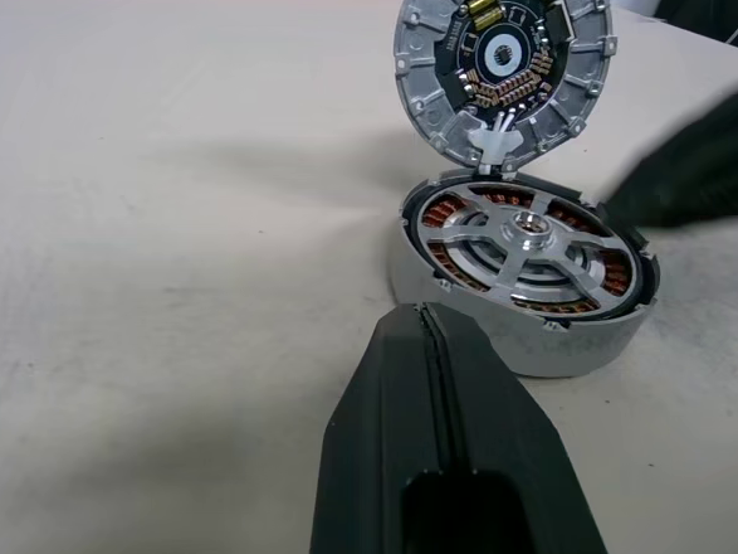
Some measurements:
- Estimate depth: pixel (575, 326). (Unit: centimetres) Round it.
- roughly 15 cm
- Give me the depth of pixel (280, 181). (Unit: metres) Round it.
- roughly 0.24 m
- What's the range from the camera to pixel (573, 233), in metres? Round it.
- roughly 0.18 m
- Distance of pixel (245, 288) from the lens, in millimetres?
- roughly 178 mm
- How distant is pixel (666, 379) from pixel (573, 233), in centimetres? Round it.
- roughly 6 cm
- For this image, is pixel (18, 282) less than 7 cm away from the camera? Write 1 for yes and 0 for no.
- 0
